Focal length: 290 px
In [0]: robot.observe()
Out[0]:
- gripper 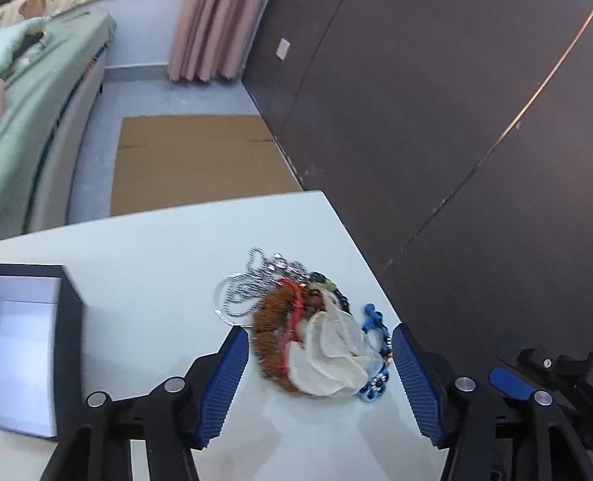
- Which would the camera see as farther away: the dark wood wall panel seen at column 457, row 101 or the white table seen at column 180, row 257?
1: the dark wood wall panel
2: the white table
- 1
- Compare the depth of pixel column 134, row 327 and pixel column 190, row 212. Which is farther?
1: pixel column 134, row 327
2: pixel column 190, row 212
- 2
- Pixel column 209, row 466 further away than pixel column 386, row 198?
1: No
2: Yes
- 1
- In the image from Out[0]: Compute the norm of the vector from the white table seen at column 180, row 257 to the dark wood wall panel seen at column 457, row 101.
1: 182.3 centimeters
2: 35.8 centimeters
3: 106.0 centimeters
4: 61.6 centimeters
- 4
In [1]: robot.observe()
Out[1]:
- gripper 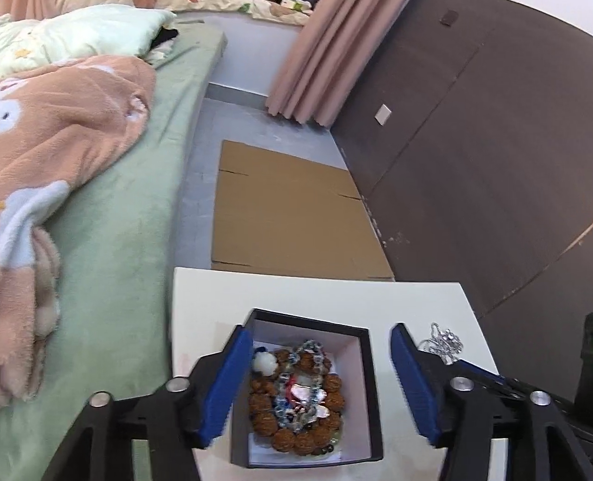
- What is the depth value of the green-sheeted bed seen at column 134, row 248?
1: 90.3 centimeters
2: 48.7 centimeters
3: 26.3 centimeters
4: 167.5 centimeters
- 3
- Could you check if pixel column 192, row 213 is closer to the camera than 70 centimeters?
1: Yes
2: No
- 2
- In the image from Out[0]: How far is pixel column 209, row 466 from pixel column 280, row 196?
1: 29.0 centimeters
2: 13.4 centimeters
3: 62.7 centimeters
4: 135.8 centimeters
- 1
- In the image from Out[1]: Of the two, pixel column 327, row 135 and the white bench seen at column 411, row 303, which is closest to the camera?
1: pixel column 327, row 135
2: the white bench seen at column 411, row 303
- 2
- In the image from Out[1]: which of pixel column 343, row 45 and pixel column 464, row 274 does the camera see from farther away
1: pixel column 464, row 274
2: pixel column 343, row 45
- 2
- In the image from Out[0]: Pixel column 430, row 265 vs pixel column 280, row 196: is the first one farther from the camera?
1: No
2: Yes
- 2
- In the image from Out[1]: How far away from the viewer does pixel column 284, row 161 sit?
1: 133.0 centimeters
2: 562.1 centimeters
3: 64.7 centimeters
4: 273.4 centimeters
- 1
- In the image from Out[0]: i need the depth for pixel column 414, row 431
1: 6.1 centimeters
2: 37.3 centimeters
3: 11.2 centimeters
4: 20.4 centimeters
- 4
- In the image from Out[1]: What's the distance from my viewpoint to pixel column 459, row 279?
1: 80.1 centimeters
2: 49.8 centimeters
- 1
